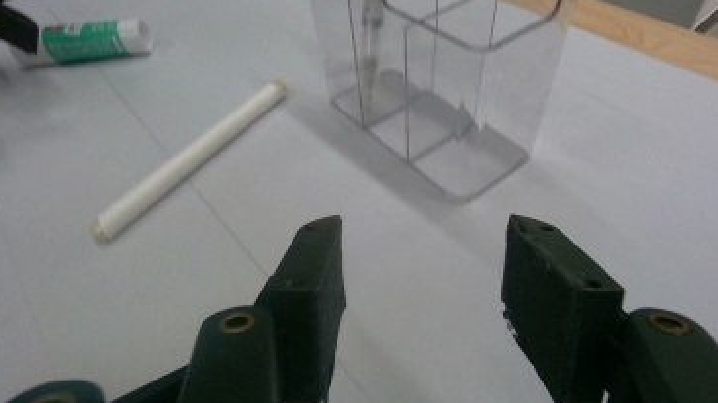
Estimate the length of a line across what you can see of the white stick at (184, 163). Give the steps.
True span ≈ 14.3 cm
Edges: (94, 235), (282, 85)
Span in the image = √((282 − 94)² + (235 − 85)²) = 241 px
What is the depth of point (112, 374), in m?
0.17
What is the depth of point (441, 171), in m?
0.22
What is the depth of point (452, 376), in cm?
16.7
